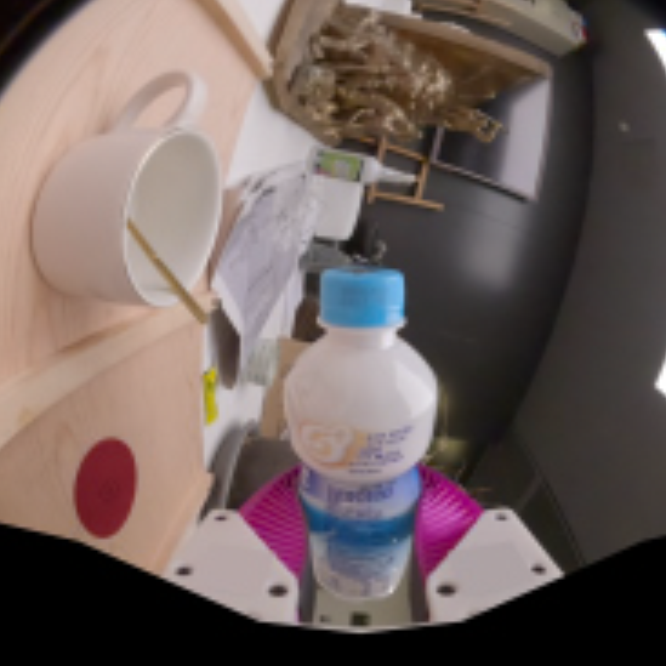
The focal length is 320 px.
which one closer to camera, the white mug at (121, 201) or pixel (318, 194)?
=> The closer one is the white mug at (121, 201).
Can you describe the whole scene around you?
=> My gripper's magenta fingers are around a white and blue bottle with a blue cap. On the left are pale wooden surfaces with a white mug and a red disc, and beyond the bottle is a cluttered area with papers, a small bottle and dried plants in a wooden container. A dark surface fills much of the right side, and the view looks tilted and curved.
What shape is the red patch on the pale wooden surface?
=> It is round, though it looks like an oval from this angle.
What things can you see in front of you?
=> I can see a bottle between my gripper's fingers, a mug with a thin stick in it, a red disc, some dried plants, papers and a small bottle with a pointed nozzle.
What's the depth of pixel (562, 445) in this frame in meters?
=> 1.832 m or so.
Determine whether pixel (489, 438) is positioned farther from the camera than pixel (234, 252). Write 1 for yes and 0 for no.
=> 1
How far is the white mug at (121, 201) located from pixel (613, 405) in meters?
=> Looks like 2.344 m.
